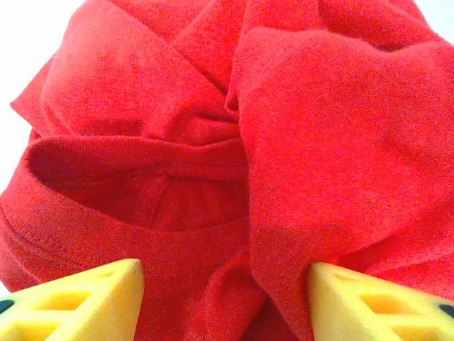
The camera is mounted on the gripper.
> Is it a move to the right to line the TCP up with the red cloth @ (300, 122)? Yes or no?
Yes.
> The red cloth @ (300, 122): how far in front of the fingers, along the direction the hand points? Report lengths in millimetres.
Roughly 16 mm ahead of the tips.
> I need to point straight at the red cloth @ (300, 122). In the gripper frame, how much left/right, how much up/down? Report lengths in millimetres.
It's 23 mm right and 48 mm up.
